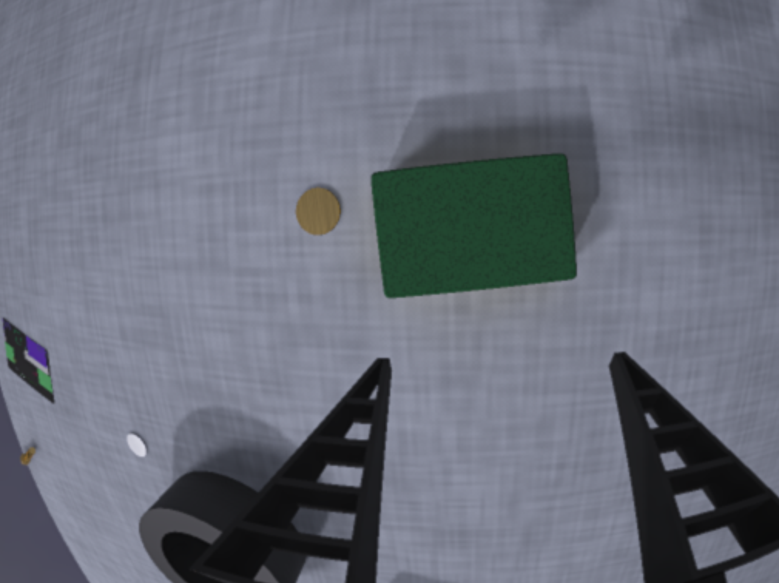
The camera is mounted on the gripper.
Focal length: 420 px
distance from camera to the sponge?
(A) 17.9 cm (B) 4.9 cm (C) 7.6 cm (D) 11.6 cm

(A) 17.9 cm

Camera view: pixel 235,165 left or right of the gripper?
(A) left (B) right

(A) left

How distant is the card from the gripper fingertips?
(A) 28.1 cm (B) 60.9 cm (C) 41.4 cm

(C) 41.4 cm

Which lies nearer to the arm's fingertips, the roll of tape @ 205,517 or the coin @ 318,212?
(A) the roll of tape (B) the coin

(B) the coin

